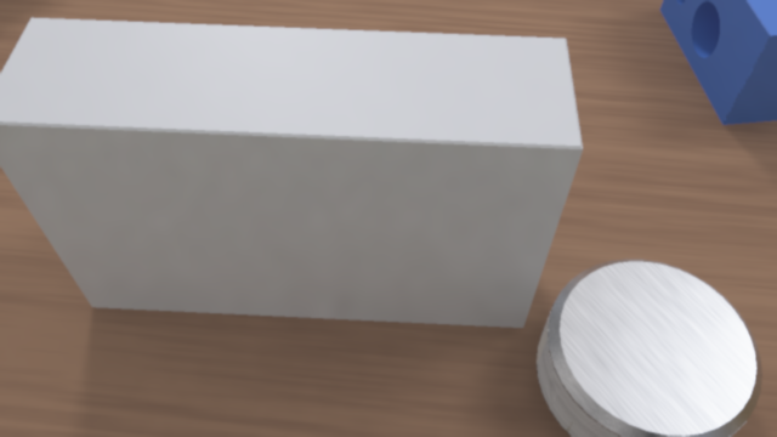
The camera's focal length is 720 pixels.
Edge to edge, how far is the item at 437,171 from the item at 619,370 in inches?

0.3 inches.

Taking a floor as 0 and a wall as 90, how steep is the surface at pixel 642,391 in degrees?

0°.

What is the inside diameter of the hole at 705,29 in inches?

1.3 inches.

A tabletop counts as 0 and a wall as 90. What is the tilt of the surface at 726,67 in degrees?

90°.

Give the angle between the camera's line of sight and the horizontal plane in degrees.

53°.

